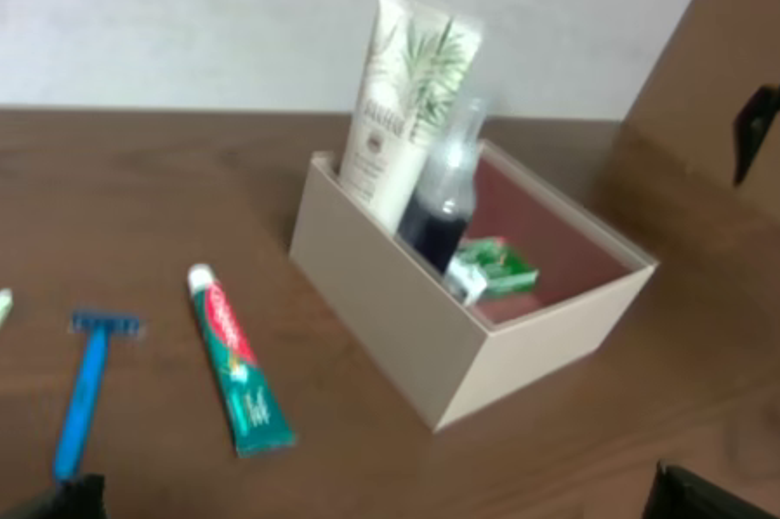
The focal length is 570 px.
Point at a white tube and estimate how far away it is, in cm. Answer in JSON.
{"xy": [424, 44], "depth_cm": 32.0}
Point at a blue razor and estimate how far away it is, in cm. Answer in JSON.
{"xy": [108, 325], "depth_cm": 34.6}
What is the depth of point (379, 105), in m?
0.34
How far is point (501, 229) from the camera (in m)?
0.51
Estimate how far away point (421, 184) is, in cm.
38.5
